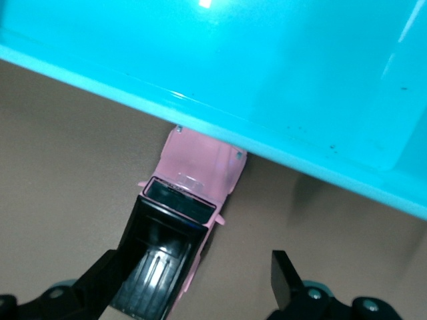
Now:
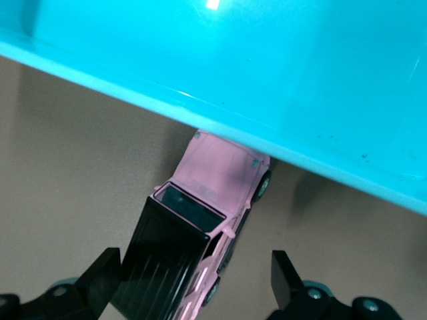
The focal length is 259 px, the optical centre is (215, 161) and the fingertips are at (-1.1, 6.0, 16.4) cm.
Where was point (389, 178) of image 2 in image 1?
[355, 168]
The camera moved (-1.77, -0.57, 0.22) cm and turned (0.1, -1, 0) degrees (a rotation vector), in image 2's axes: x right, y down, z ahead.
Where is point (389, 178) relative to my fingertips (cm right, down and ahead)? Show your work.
Match in image 1: (355, 168)
Lens distortion: small
With the camera's turn undone = (355, 168) rotated by (-0.1, 1, 0) degrees = (361, 169)
Parallax in x = 361 - 389 = -28 px
Pixels from centre = 361 - 215 = 146 px
Depth = (focal length × move right - pixels from centre × move ahead) / parallax = (259 × (-1.77) - 146 × 0.22) / (-28) = (-458.43 - 32.12) / (-28) = -490.55 / (-28) = 17.5 cm
Right of the camera ≈ 11.9 cm
Down from the camera ≈ 1.2 cm
From the fingertips = (right, down, depth) - fingertips = (11.9, 1.2, 17.5) - (-1.1, 6.0, 16.4) = (13.0, -4.8, 1.1) cm
Is that point where the fingertips would close? no
